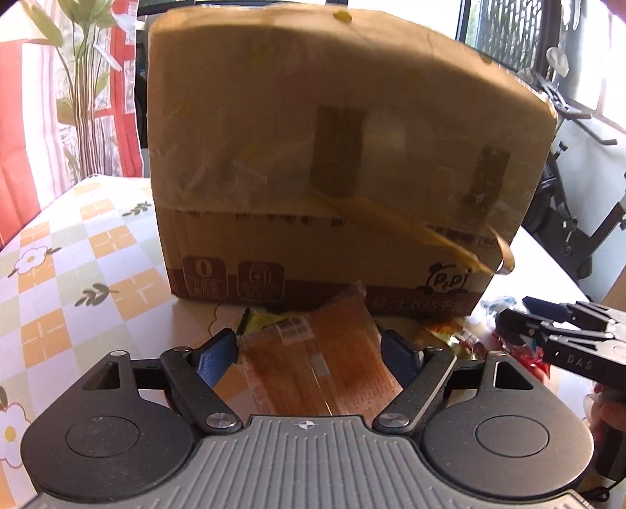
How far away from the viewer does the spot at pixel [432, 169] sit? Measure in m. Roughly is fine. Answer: 0.17m.
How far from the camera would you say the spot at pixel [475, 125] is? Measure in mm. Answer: 147mm.
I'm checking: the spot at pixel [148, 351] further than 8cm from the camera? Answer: Yes.
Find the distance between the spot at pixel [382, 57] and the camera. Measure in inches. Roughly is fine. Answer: 5in.
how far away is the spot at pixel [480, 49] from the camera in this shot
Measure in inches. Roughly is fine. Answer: 46in.
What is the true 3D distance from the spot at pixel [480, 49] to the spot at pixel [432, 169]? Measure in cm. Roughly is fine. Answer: 186cm.
